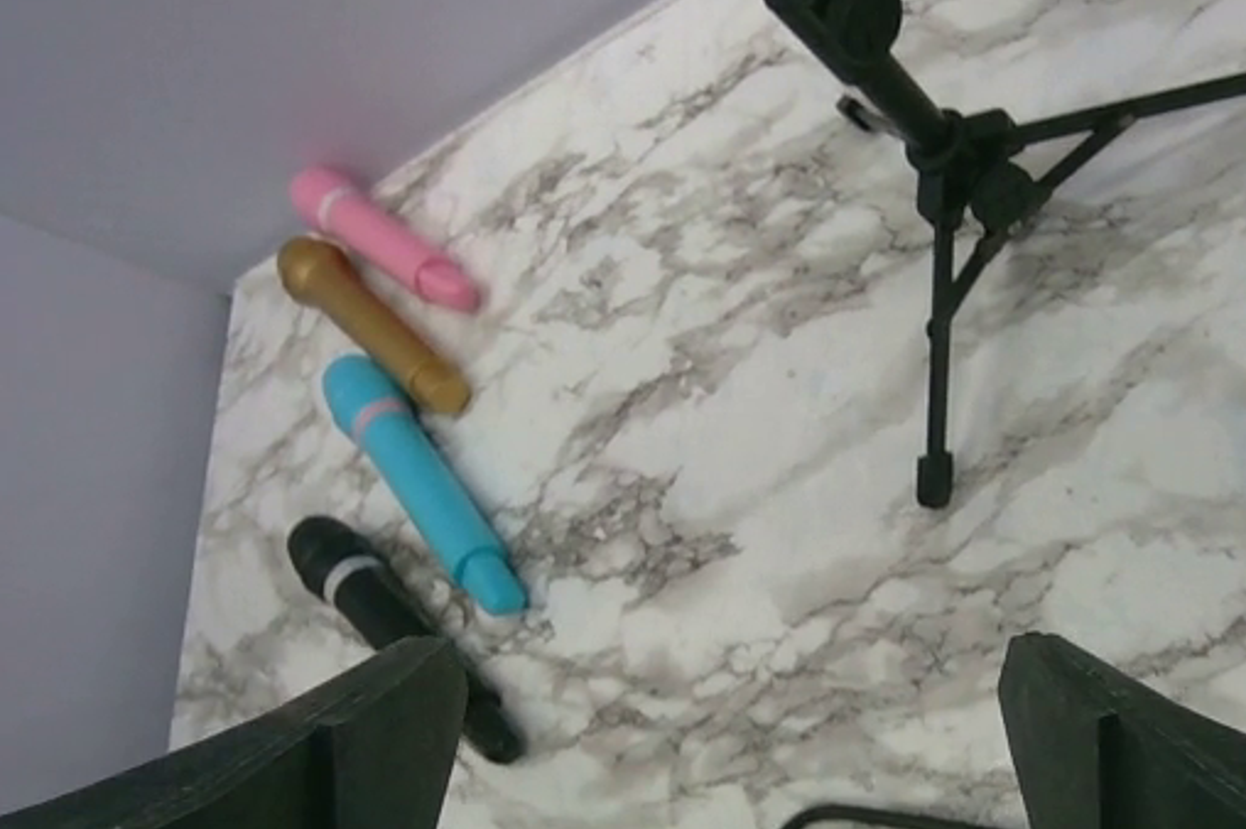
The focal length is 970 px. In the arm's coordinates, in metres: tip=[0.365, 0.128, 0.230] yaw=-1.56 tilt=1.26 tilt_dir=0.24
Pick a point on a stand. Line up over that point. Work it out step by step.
Stand: pixel (842, 15)
Going straight down, the gripper lands at: (1140, 754)
Gap right in the image ≈ -0.006 m
Gap up in the image ≈ 0.176 m
Image right, in the arm's axes = (cos(yaw), sin(yaw)) = (cos(-1.56), sin(-1.56)) = (0.011, -1.000)
Image up, in the arm's axes = (-sin(yaw), cos(yaw)) = (1.000, 0.011)
Move = gap right × image right + gap up × image up = -0.006 × (0.011, -1.000) + 0.176 × (1.000, 0.011) = (0.176, 0.008) m
Target = tip + move = (0.365, 0.128) + (0.176, 0.008) = (0.541, 0.136) m
Distance to move = √(0.176² + 0.008²) = 0.176 m
Lined up before the move (within 0.02 m)? 0.176 ≥ 0.02, so no
